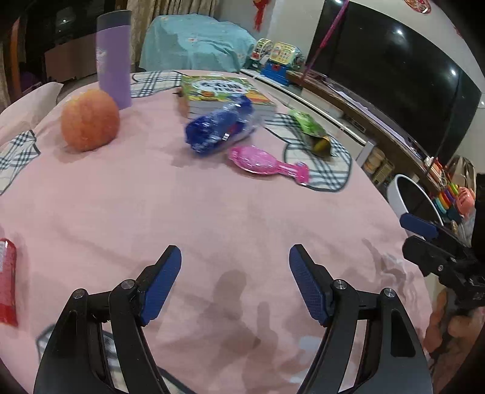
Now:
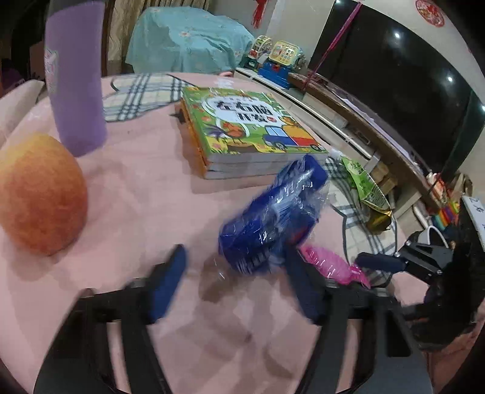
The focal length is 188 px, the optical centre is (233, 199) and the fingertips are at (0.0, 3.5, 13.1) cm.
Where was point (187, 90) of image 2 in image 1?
[183, 77]
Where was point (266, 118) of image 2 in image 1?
[234, 90]
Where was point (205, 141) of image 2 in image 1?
[188, 97]
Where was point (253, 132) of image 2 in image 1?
[220, 95]
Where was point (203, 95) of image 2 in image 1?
[194, 79]
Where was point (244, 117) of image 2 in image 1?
[218, 89]
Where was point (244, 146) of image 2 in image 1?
[211, 99]
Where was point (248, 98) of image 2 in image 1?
[226, 81]
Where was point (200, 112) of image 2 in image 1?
[189, 87]
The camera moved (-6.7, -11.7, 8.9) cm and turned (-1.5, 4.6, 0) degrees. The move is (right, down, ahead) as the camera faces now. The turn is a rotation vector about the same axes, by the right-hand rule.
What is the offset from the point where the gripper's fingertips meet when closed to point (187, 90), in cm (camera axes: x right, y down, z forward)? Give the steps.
Match in image 1: (183, 77)
Lens distortion: too large to triangulate
Estimated depth ≈ 22.9 cm
Right of the camera ≈ -6.6 cm
Down from the camera ≈ -15.5 cm
From the fingertips = (right, down, depth) − fingertips = (-6.6, -15.5, 22.9) − (0.0, 3.5, 13.1) = (-6.6, -19.0, 9.8) cm
Between the fingers? no
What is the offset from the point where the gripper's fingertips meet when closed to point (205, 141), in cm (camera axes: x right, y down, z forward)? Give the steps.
Match in image 1: (188, 97)
Lens distortion: too large to triangulate
Estimated depth ≈ 16.2 cm
Right of the camera ≈ -2.5 cm
Down from the camera ≈ -5.2 cm
From the fingertips = (right, down, depth) − fingertips = (-2.5, -5.2, 16.2) − (0.0, 3.5, 13.1) = (-2.5, -8.7, 3.1) cm
Between the fingers? no
